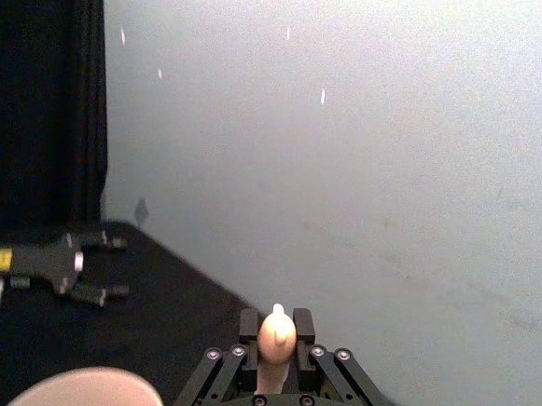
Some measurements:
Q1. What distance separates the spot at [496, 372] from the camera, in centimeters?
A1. Roughly 38.7 cm.

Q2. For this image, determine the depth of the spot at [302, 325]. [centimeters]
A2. About 14.9 cm.

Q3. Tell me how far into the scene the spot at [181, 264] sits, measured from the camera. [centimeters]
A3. Its depth is about 73.7 cm.

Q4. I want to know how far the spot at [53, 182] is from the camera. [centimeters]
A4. Close to 96.6 cm.

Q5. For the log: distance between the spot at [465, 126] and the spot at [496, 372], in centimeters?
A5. Around 26.0 cm, point to point.

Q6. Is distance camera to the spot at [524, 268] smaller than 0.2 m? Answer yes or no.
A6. No

